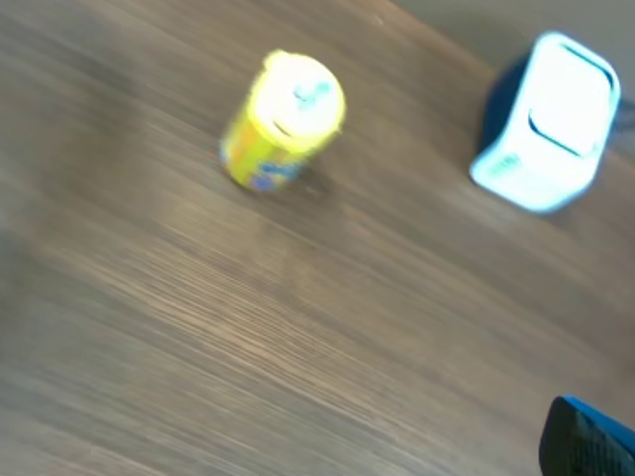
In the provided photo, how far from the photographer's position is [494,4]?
549mm

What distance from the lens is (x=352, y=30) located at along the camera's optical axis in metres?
0.521

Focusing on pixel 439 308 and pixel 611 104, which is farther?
pixel 611 104

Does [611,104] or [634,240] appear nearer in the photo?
[611,104]

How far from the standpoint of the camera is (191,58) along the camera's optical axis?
17.10 inches

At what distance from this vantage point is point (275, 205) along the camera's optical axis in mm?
425

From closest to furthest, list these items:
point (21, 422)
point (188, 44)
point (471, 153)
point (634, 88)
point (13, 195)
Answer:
point (21, 422) < point (13, 195) < point (188, 44) < point (471, 153) < point (634, 88)

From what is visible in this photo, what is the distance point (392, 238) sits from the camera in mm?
462

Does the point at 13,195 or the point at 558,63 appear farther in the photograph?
the point at 558,63

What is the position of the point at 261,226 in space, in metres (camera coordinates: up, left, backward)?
(0.008, 0.042, -0.413)

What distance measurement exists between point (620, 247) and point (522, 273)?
0.448ft

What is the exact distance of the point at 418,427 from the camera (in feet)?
1.366

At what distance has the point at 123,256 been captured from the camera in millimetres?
361

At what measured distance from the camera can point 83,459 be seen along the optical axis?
31.3cm

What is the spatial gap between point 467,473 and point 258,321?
0.189 m

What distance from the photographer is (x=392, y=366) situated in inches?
16.66

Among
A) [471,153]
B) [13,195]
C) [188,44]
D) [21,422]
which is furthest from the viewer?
[471,153]

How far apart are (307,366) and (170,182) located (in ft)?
0.524

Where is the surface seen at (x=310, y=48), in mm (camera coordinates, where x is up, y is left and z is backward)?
(165, 7, -492)

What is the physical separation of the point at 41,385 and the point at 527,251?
0.409m

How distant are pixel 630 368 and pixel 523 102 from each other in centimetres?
25.5

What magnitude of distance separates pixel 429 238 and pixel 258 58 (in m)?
0.205

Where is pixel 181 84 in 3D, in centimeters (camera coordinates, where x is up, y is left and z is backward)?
(11.7, 10.5, -42.2)
